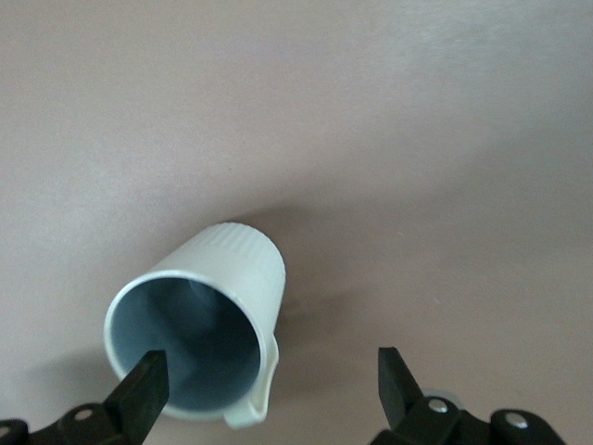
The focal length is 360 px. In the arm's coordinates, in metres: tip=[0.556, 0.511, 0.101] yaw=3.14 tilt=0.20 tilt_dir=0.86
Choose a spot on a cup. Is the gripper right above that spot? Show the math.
Cup: pixel (203, 320)
Going straight down, the gripper lands at: (275, 354)
Gap right in the picture ≈ -0.059 m
Gap up in the picture ≈ -0.021 m (measured in the arm's xy plane; from this camera angle, the point appears above the landing spot)
Picture right, in the arm's axes = (cos(yaw), sin(yaw)) = (cos(3.14), sin(3.14)) = (-1.000, 0.002)
Picture up, in the arm's axes = (-sin(yaw), cos(yaw)) = (-0.002, -1.000)
Move = gap right × picture right + gap up × picture up = -0.059 × (-1.000, 0.002) + (-0.021) × (-0.002, -1.000) = (0.059, 0.021) m
Target = tip + move = (0.556, 0.511) + (0.059, 0.021) = (0.615, 0.532) m
Distance to move = √(0.059² + 0.021²) = 0.063 m
Lined up (within 0.02 m)? 0.063 ≥ 0.02, so no
